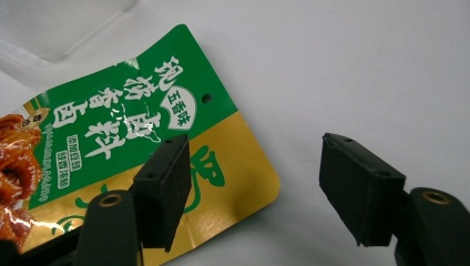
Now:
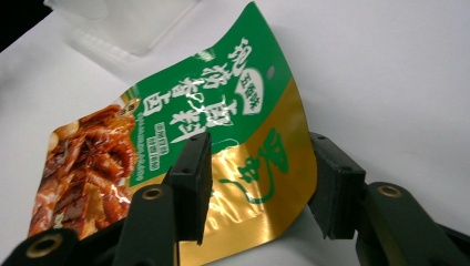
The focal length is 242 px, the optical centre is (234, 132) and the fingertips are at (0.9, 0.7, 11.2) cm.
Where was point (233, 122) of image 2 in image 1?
[157, 135]
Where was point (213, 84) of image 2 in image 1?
[135, 95]
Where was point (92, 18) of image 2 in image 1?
out of view
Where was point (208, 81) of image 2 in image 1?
[131, 92]
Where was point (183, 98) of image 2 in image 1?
[102, 109]
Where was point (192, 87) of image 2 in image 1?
[112, 97]
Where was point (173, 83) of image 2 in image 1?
[91, 93]
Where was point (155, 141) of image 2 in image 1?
[66, 155]
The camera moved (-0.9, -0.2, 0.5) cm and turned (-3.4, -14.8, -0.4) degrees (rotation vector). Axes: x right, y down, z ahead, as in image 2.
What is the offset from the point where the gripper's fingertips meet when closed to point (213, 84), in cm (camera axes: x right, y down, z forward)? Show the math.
In image 1: (135, 95)
Lens distortion: small, but the point shifts too little to triangulate reliably
Depth by eye: about 18.3 cm
Right of the camera = (x - centre x) * depth / focal length = (213 - 234) * 18.3 / 242 = -1.6 cm
Down from the camera = (y - centre y) * depth / focal length = (84 - 132) * 18.3 / 242 = -3.6 cm
From the fingertips = (right, down, depth) - fingertips = (-1.6, -3.6, 18.3) - (0.9, 0.7, 11.2) = (-2.5, -4.3, 7.1) cm
Between the fingers? no
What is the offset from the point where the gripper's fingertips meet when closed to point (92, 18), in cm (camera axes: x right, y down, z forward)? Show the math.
In image 1: out of view, so can't triangulate
Depth by eye: about 23.4 cm
Right of the camera: about -13.9 cm
Down from the camera: about -11.2 cm
From the fingertips = (right, down, depth) - fingertips = (-13.9, -11.2, 23.4) - (0.9, 0.7, 11.2) = (-14.8, -11.9, 12.2) cm
Between the fingers? no
